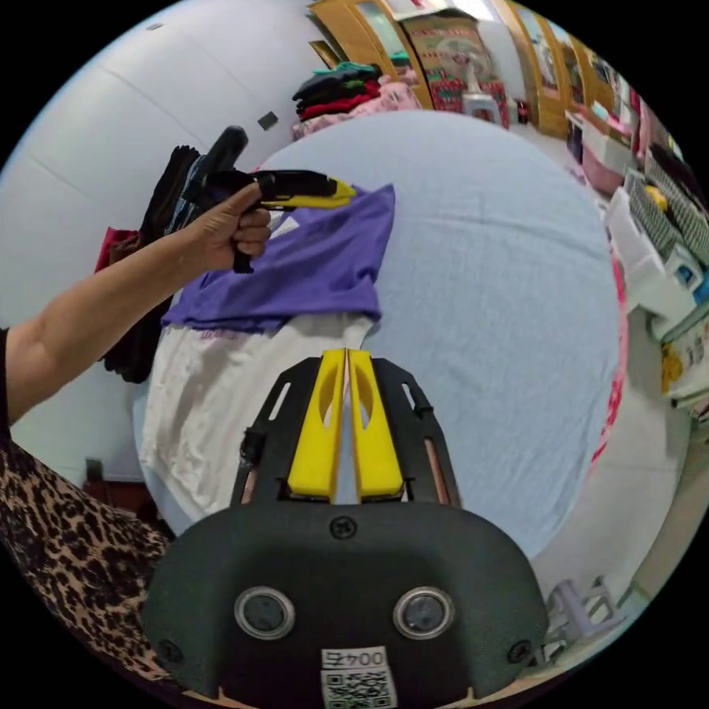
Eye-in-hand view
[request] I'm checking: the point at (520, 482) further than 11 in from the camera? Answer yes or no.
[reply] no
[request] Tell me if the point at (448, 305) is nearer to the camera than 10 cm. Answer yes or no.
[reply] no
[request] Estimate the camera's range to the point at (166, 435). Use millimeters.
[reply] About 369 mm.
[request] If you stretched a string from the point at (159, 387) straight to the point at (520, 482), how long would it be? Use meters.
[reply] Roughly 0.754 m.
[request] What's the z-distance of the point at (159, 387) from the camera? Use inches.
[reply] The depth is 17.6 in.
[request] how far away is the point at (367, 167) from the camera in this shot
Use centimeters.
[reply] Looks like 37.9 cm.
